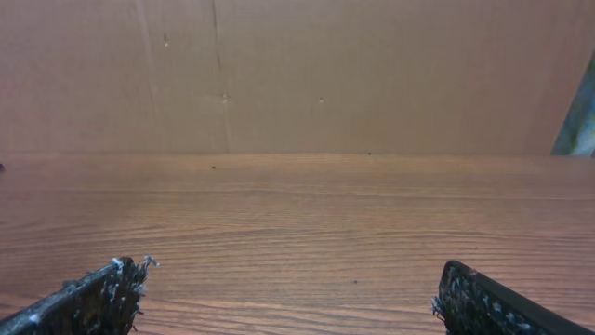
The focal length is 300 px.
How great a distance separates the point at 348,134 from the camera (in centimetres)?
61.8

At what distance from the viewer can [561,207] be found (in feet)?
1.440

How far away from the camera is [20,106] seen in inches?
24.81

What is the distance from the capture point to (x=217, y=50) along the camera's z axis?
0.563 meters

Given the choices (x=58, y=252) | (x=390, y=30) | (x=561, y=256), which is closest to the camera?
(x=561, y=256)

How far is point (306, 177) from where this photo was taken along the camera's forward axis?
53.9cm

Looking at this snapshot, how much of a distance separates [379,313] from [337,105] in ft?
1.319

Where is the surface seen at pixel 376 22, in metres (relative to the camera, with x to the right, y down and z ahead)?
(0.143, -0.252, 0.529)

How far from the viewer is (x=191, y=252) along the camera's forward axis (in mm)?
369

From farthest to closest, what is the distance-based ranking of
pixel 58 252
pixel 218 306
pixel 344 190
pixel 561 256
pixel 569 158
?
pixel 569 158, pixel 344 190, pixel 58 252, pixel 561 256, pixel 218 306

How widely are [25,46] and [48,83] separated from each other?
71 millimetres

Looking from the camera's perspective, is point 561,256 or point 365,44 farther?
point 365,44

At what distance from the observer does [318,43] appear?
549 millimetres

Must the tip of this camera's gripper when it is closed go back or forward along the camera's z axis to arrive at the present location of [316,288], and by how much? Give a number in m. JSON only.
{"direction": "forward", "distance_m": 0.222}

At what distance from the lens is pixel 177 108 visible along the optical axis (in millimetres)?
614

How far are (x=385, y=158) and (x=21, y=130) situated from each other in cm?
78.3

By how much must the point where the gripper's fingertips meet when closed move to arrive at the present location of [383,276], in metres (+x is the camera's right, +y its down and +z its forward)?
(0.097, 0.086, 0.235)

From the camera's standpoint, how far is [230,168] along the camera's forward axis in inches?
22.70

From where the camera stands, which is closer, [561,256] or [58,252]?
[561,256]

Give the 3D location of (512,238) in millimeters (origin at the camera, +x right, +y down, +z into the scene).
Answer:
(277, 92, 380)

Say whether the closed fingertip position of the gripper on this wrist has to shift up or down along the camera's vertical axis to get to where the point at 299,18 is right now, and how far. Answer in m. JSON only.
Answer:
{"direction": "up", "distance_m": 0.297}

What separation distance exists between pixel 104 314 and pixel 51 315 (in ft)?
0.063

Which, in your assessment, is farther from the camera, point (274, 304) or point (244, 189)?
point (244, 189)

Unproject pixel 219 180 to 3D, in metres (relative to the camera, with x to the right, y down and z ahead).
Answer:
(-0.133, 0.025, 0.538)

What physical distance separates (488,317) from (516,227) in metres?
0.414

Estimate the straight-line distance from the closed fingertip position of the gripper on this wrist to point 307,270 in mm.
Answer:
259

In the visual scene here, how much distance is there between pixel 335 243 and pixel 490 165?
38.3 cm
